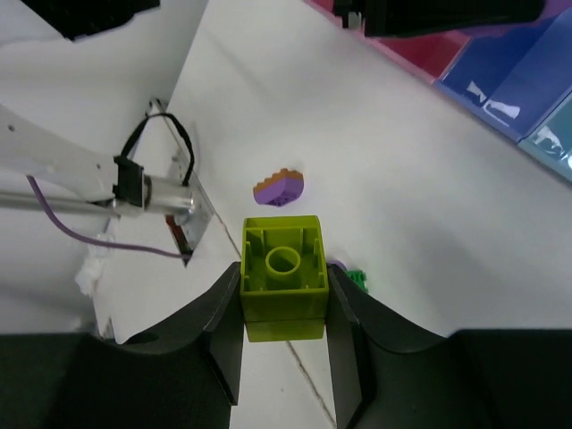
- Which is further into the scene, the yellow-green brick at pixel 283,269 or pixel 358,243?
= pixel 358,243
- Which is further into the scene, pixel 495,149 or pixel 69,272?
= pixel 69,272
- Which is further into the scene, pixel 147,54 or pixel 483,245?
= pixel 147,54
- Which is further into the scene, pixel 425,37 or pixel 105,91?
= pixel 105,91
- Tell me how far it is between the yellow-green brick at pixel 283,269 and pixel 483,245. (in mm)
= 210
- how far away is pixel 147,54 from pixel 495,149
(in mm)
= 762
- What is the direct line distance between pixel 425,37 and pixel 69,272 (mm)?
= 1221
